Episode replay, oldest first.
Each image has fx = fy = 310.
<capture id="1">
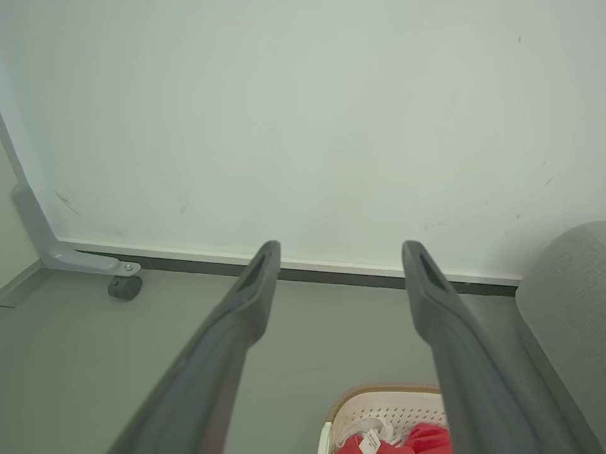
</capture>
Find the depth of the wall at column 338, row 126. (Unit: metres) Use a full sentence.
From the viewpoint of this photo, the wall at column 338, row 126 is 0.590 m away.
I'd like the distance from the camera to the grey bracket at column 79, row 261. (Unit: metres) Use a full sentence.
In camera coordinates, the grey bracket at column 79, row 261 has a depth of 0.698 m.
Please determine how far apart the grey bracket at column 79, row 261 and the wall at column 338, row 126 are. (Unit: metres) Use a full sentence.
The straight-line distance between the grey bracket at column 79, row 261 and the wall at column 338, row 126 is 0.622 m.
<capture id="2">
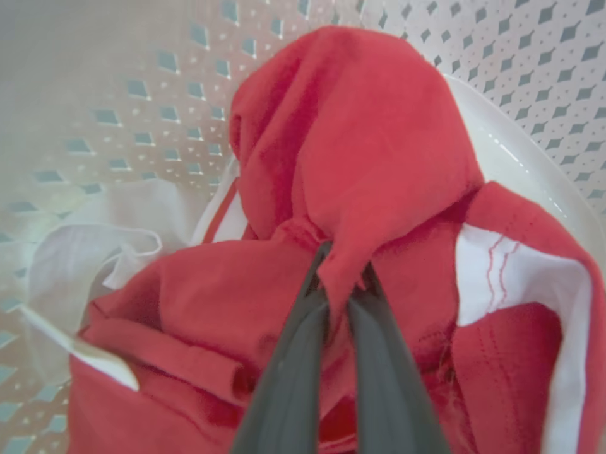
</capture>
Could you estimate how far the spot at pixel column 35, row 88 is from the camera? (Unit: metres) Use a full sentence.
The spot at pixel column 35, row 88 has a depth from the camera of 0.090 m.
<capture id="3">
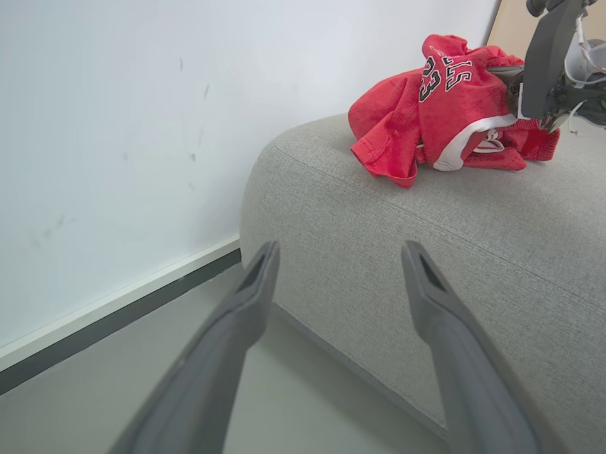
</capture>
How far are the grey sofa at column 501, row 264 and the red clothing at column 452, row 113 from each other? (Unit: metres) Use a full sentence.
The straight-line distance between the grey sofa at column 501, row 264 and the red clothing at column 452, row 113 is 0.143 m.
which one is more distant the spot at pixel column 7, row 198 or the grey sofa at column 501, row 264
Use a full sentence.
For the spot at pixel column 7, row 198 versus the grey sofa at column 501, row 264, the deeper object is the spot at pixel column 7, row 198.
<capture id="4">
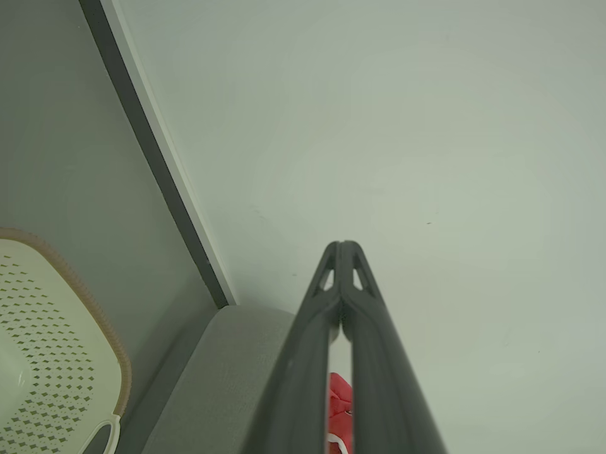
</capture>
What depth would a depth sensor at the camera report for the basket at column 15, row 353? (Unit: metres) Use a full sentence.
The distance between the lens and the basket at column 15, row 353 is 0.416 m.
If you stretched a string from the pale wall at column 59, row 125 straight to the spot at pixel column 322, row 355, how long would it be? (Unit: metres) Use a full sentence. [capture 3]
Taking depth into account, the pale wall at column 59, row 125 and the spot at pixel column 322, row 355 are 0.462 m apart.
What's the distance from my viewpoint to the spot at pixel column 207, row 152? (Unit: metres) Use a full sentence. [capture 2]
The z-distance from the camera to the spot at pixel column 207, row 152 is 0.160 m.
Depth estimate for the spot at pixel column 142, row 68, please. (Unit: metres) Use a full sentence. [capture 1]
The distance from the camera to the spot at pixel column 142, row 68 comes out to 0.573 m.
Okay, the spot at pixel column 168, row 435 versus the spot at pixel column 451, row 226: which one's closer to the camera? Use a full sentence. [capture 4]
Of the spot at pixel column 168, row 435 and the spot at pixel column 451, row 226, the shallower in depth is the spot at pixel column 168, row 435.
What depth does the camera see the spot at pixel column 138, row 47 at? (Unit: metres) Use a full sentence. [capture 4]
The spot at pixel column 138, row 47 is at a depth of 0.563 m.
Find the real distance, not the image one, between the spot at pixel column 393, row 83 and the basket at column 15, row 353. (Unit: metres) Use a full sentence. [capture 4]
Going straight from the spot at pixel column 393, row 83 to the basket at column 15, row 353 covers 0.691 m.
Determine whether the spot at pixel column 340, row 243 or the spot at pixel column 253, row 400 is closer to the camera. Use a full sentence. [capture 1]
Between the spot at pixel column 253, row 400 and the spot at pixel column 340, row 243, the nearer to the camera turns out to be the spot at pixel column 253, row 400.
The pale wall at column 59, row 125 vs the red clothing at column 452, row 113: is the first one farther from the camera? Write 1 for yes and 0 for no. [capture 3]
1
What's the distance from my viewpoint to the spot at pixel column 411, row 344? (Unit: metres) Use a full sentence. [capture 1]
Along the camera's viewing axis, the spot at pixel column 411, row 344 is 0.649 m out.
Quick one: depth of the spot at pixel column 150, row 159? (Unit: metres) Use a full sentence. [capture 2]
The distance between the lens and the spot at pixel column 150, row 159 is 0.139 m.
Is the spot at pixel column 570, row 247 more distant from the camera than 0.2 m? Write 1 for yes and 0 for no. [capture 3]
1
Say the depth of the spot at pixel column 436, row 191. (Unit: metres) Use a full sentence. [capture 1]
The distance from the camera to the spot at pixel column 436, row 191 is 0.637 m.
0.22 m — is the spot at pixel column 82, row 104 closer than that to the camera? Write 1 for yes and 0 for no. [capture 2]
1
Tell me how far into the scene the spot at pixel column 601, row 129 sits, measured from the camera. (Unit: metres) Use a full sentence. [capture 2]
The distance from the camera to the spot at pixel column 601, row 129 is 0.127 m.
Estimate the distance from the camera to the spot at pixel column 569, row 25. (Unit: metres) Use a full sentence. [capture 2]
From the lens, the spot at pixel column 569, row 25 is about 0.113 m away.
